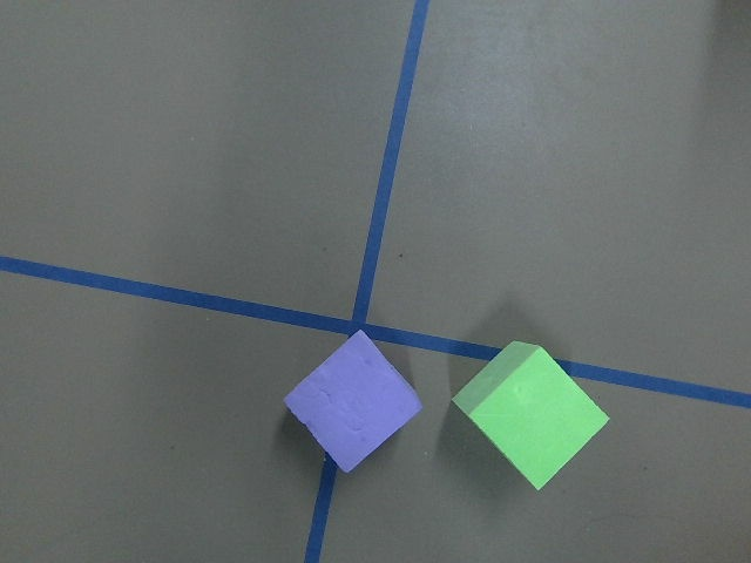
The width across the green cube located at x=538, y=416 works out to 8 centimeters.
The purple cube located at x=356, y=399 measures 6 centimeters across.
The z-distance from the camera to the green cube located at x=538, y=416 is 32 centimeters.
